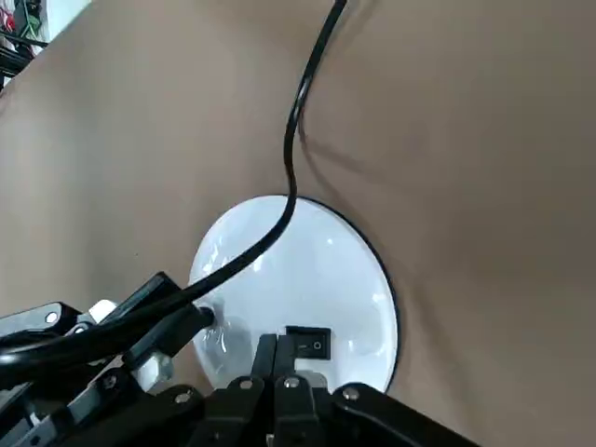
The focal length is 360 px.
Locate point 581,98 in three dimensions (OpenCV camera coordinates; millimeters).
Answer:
(110, -49, 139)

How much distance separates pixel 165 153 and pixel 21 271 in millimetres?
282

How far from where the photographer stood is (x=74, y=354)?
0.129m

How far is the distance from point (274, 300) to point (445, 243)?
97 millimetres

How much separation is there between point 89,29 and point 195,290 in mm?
317

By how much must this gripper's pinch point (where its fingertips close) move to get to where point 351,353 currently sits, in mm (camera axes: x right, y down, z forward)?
(35, 10, 26)

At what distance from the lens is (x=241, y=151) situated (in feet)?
0.761

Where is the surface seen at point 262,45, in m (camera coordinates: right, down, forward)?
(-0.023, -0.111, 0.222)

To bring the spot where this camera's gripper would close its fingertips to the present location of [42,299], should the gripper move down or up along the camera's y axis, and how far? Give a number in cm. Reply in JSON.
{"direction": "down", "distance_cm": 2.5}

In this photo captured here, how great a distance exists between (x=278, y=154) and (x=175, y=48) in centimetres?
12.8

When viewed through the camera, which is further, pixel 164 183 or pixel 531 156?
pixel 164 183

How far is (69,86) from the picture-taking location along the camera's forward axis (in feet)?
1.142

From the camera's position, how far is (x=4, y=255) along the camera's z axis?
43.9cm

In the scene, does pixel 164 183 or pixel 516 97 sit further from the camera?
pixel 164 183

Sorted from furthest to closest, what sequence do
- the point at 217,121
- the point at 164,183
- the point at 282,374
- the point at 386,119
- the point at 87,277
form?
1. the point at 87,277
2. the point at 164,183
3. the point at 217,121
4. the point at 386,119
5. the point at 282,374

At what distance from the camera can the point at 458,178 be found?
0.536 ft

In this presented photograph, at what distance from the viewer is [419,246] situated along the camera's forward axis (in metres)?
0.173

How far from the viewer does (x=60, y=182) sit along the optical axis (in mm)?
360

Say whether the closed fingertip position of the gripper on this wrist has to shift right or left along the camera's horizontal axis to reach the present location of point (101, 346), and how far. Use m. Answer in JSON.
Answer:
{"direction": "left", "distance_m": 0.067}

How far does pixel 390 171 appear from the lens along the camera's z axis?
7.09 inches

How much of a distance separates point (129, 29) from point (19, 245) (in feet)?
0.947

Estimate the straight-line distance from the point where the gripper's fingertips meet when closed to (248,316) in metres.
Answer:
0.063

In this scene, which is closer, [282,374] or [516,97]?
[282,374]

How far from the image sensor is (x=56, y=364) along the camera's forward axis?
12.6 cm

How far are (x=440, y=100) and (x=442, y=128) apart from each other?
0.52 inches

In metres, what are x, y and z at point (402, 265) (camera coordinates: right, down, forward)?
(0.051, 0.020, 0.178)

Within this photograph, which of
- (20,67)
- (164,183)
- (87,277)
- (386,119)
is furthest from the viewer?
(20,67)
